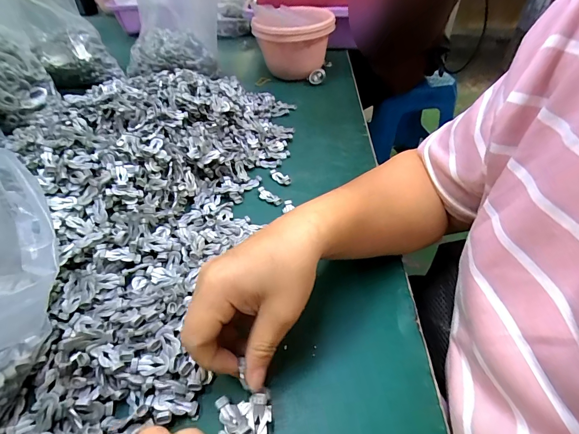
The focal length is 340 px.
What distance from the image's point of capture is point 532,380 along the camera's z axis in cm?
18.7

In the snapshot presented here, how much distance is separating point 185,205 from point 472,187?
0.297m

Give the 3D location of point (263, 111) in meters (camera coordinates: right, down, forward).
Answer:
(-0.042, -0.167, 0.533)

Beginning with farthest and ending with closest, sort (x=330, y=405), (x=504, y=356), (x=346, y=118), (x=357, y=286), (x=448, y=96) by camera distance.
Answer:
(x=448, y=96), (x=346, y=118), (x=357, y=286), (x=330, y=405), (x=504, y=356)

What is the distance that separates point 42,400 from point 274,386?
0.524ft

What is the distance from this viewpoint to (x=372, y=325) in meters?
0.282

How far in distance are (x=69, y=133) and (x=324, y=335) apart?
1.168 feet

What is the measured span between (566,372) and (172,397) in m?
0.236

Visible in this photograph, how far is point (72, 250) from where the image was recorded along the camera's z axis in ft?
1.011

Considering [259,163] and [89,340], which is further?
[259,163]

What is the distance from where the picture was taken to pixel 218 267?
0.215m

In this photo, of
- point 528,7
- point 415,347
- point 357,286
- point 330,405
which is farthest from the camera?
point 528,7

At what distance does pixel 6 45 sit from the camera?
1.721ft

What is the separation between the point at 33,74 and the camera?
0.553 metres

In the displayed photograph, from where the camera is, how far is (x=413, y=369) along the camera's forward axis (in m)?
0.253

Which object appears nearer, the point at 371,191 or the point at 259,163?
the point at 371,191

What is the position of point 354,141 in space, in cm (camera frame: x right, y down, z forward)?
(9.2, -10.8, 48.1)

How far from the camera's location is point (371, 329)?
0.918ft

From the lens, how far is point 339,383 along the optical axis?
0.250m

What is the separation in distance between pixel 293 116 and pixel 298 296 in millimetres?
393

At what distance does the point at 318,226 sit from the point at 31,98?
0.563 metres

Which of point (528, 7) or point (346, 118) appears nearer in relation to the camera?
point (346, 118)

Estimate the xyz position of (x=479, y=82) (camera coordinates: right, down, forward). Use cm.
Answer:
(111.8, -79.3, 199.7)
